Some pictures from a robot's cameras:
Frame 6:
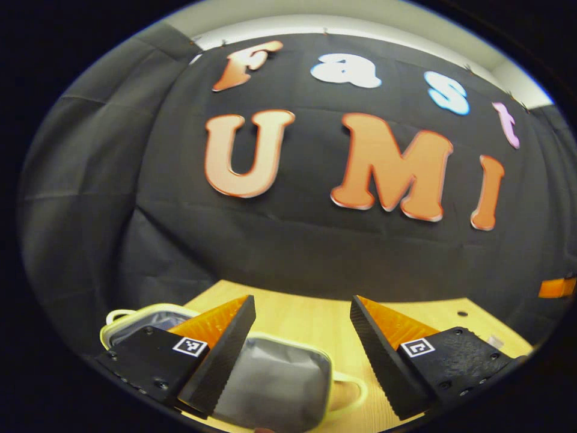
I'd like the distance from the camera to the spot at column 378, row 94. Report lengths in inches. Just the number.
19.9
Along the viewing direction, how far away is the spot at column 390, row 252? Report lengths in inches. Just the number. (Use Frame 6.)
21.5
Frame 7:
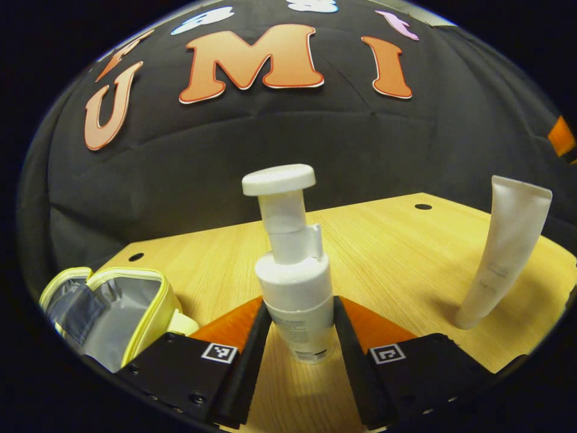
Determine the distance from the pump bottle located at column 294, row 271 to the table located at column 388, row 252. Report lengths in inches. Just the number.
10.4
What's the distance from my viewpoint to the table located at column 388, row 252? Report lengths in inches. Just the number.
11.6
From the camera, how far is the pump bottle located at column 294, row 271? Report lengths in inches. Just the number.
3.8
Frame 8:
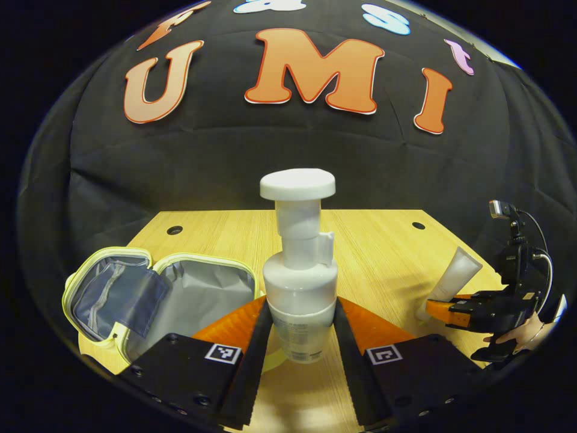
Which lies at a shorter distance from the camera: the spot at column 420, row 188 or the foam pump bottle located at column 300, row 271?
foam pump bottle located at column 300, row 271
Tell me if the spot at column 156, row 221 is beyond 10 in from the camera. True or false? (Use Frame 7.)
True
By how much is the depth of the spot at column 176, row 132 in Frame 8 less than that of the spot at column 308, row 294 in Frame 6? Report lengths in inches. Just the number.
8.3
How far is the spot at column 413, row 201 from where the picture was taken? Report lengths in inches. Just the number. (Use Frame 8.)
27.5
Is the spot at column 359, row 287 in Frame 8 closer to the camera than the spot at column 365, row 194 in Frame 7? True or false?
True
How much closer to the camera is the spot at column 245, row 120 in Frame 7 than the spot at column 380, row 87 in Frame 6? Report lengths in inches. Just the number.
3.1
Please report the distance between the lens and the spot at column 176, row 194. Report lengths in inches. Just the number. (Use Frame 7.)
19.0
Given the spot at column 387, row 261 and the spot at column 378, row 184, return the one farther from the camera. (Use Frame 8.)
spot at column 378, row 184
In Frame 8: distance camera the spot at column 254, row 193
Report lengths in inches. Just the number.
24.5
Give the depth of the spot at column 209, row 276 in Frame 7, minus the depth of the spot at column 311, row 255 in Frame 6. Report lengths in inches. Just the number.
-11.0
